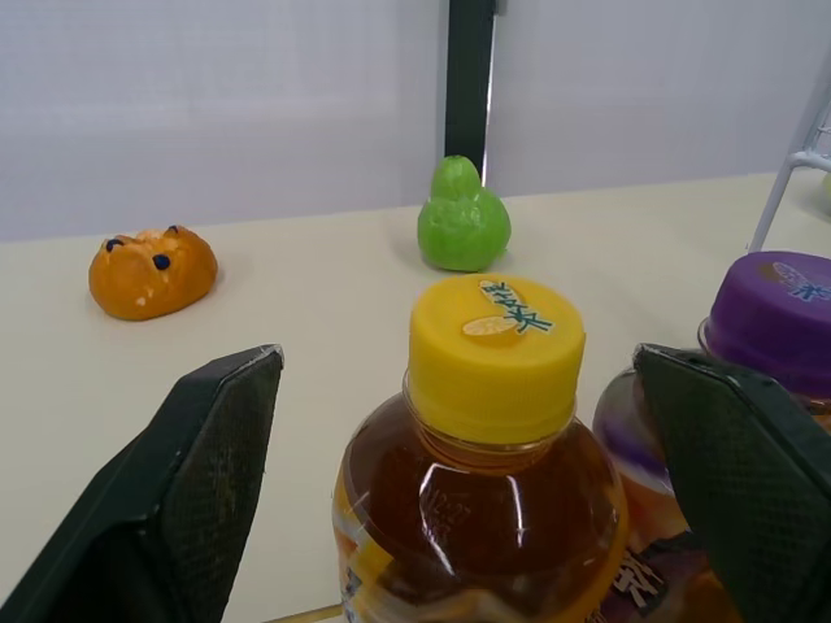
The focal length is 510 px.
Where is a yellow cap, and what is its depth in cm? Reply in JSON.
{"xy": [497, 340], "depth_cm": 7.4}
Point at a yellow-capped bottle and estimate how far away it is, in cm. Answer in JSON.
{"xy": [481, 505], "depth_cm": 8.4}
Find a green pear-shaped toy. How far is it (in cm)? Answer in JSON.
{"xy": [462, 219], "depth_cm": 38.9}
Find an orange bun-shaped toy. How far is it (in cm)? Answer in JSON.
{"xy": [148, 275], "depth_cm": 34.1}
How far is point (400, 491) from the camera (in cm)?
8.7
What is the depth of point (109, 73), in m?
0.515
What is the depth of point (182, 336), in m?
0.336
